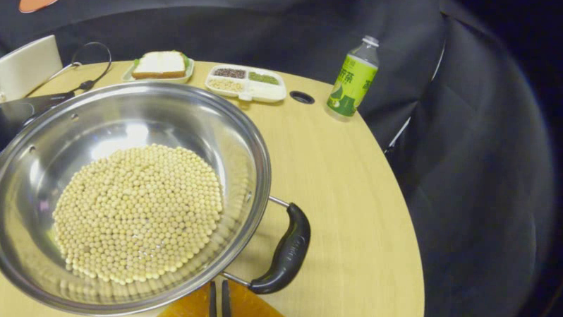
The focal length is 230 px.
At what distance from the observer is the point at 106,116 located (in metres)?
0.200

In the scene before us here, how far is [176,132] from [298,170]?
16.5 cm

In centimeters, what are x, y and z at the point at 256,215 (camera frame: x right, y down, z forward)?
(-1.4, 3.8, 13.0)

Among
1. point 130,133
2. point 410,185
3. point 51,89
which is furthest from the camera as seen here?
point 410,185

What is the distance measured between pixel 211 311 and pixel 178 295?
20 millimetres

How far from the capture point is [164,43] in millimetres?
571

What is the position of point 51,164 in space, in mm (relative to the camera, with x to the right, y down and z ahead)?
(-240, -6, 149)

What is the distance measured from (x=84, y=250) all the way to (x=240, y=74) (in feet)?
1.586

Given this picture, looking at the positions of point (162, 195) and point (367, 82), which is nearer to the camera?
point (162, 195)

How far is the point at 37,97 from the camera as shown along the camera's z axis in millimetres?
215

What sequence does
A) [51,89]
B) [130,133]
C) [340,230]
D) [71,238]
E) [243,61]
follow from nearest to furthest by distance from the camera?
[71,238], [130,133], [340,230], [51,89], [243,61]

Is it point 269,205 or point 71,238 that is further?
point 269,205

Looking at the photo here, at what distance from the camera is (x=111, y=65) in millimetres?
457

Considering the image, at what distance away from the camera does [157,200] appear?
7.14 inches

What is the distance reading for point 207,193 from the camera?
7.82 inches

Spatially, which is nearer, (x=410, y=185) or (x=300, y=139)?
(x=300, y=139)

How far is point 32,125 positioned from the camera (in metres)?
0.128

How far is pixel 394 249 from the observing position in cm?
25.4

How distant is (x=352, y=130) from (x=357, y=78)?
0.387 feet

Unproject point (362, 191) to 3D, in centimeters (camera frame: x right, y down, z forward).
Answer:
(12.0, 4.8, 31.4)

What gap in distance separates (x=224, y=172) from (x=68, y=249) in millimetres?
174

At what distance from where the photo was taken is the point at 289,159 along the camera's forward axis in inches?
12.55

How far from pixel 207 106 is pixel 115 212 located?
14.9cm
